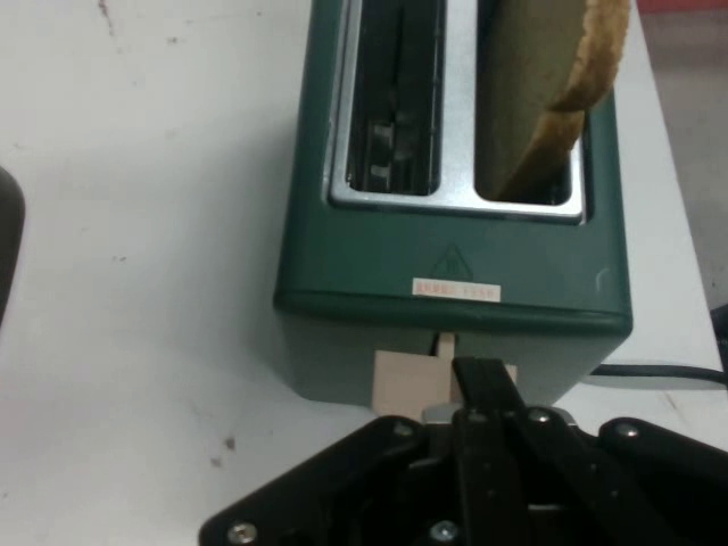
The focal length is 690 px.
Estimate depth: the surface at (x=19, y=358). I need it in centimetres. Roughly is fine.
=> 40cm
Can you tell me whether the surface at (x=503, y=320) or the surface at (x=683, y=308) is closer to the camera?
=> the surface at (x=503, y=320)
depth from camera for the toaster at (x=456, y=266)
I need it in centimetres. Roughly is fine. Write "absent" for anything that's not in the picture.
=> 25cm
